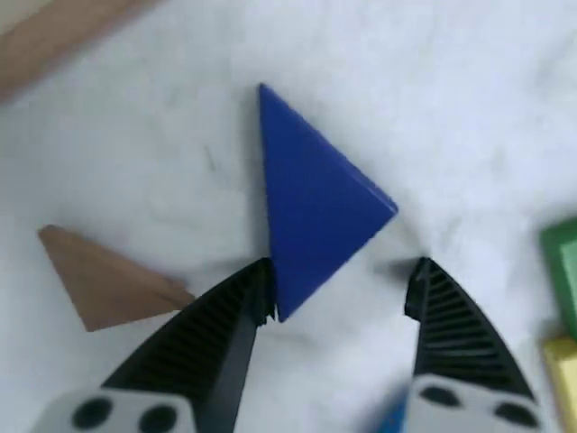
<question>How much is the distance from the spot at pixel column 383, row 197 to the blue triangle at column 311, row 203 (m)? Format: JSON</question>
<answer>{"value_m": 0.021}</answer>
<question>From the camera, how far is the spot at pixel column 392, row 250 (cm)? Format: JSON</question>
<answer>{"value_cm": 13.5}</answer>
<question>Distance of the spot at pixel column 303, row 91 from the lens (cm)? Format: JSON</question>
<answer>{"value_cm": 11.8}</answer>
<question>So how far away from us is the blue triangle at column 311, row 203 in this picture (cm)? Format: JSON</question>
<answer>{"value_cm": 12.2}</answer>
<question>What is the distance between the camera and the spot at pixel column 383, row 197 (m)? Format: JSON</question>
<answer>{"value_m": 0.120}</answer>
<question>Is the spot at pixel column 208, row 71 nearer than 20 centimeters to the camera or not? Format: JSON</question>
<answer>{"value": true}</answer>
